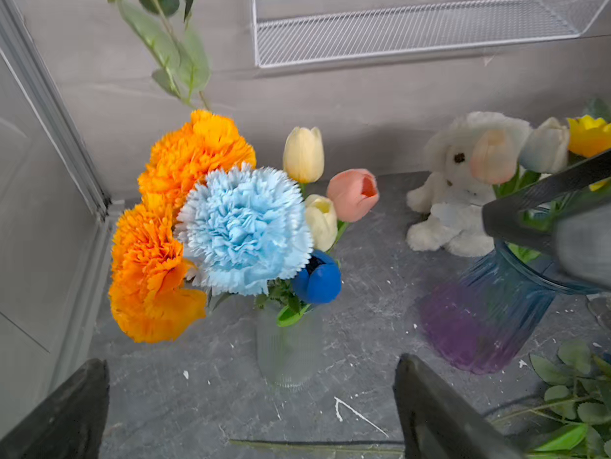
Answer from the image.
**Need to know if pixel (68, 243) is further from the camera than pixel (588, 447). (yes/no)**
Yes.

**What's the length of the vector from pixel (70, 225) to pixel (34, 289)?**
Roughly 0.139 meters.

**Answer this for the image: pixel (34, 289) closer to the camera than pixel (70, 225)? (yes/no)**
Yes.

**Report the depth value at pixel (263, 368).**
Roughly 0.463 meters.

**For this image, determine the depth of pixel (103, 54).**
Roughly 0.450 meters.

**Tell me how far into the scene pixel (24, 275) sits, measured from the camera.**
Roughly 0.439 meters.

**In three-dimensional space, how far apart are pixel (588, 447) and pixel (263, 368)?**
Roughly 0.359 meters.

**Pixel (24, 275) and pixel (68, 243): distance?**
Roughly 0.124 meters.

